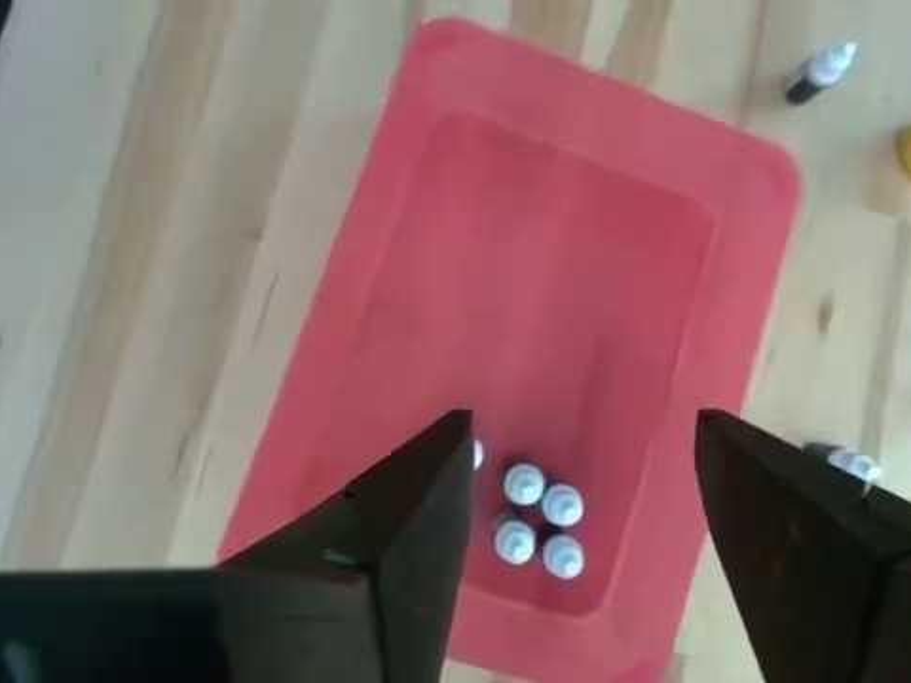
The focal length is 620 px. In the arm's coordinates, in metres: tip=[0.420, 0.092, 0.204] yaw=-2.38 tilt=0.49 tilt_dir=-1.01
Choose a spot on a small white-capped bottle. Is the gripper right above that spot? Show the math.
Small white-capped bottle: at (524, 477)
Where the gripper would land: (517, 427)
Offset right in the picture ≈ 0.001 m
Offset up in the picture ≈ -0.022 m
Picture right, in the arm's axes = (cos(yaw), sin(yaw)) = (cos(-2.38), sin(-2.38)) = (-0.724, -0.690)
Picture up, in the arm's axes = (-sin(yaw), cos(yaw)) = (0.690, -0.724)
Move = offset right × picture right + offset up × picture up = 0.001 × (-0.724, -0.690) + (-0.022) × (0.690, -0.724) = (-0.016, 0.015) m
New position = tip + move = (0.420, 0.092) + (-0.016, 0.015) = (0.404, 0.107) m
Length of the move = √((-0.016)² + 0.015²) = 0.022 m
Lined up (within 0.02 m)? 0.022 ≥ 0.02, so no
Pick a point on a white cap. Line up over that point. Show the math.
White cap: at (562, 499)
Where the gripper would land: (517, 427)
Offset right in the picture ≈ 0.018 m
Offset up in the picture ≈ -0.031 m
Picture right, in the arm's axes = (cos(yaw), sin(yaw)) = (cos(-2.38), sin(-2.38)) = (-0.724, -0.690)
Picture up, in the arm's axes = (-sin(yaw), cos(yaw)) = (0.690, -0.724)
Move = offset right × picture right + offset up × picture up = 0.018 × (-0.724, -0.690) + (-0.031) × (0.690, -0.724) = (-0.034, 0.010) m
New position = tip + move = (0.420, 0.092) + (-0.034, 0.010) = (0.386, 0.102) m
Length of the move = √((-0.034)² + 0.010²) = 0.035 m
Already lined up (within 0.02 m)? 0.035 ≥ 0.02, so no
